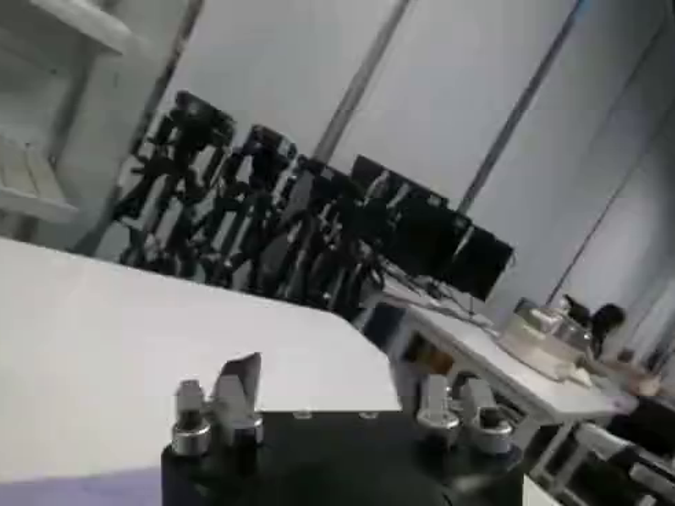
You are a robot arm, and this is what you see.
- Find the depth of point (175, 351). I need it in m.
= 0.49
- Compute the depth of point (443, 140) in camera coordinates. I need it in m.
= 2.53
- Are the camera and point (74, 41) less than 0.7 metres apart? Return a boolean.
= False
- which is deeper point (560, 421) or point (36, 234)
= point (560, 421)
- Of point (545, 90) and point (518, 264), which lies nearer to the camera?
= point (545, 90)
- Point (443, 140) to point (545, 90), how far (m)?
= 0.85
